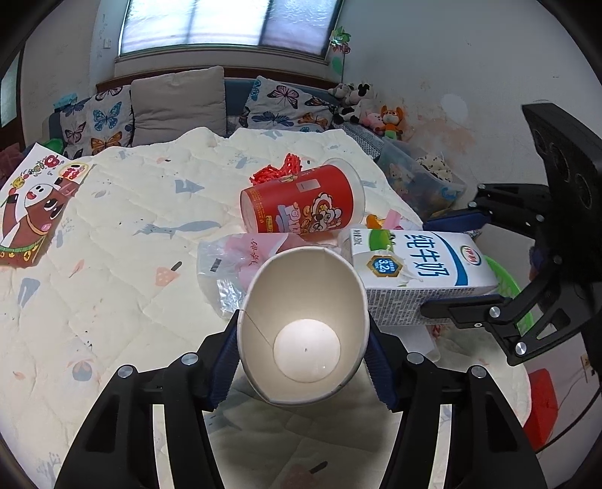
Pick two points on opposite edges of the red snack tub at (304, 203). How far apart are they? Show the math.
True size ~ 6.7 cm
Edge pixels: (294, 173), (311, 236)
Size in pixels = sqrt((311 - 294)**2 + (236 - 173)**2) = 65 px
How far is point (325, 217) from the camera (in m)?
0.23
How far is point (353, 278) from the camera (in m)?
0.11
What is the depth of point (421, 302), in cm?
12.9
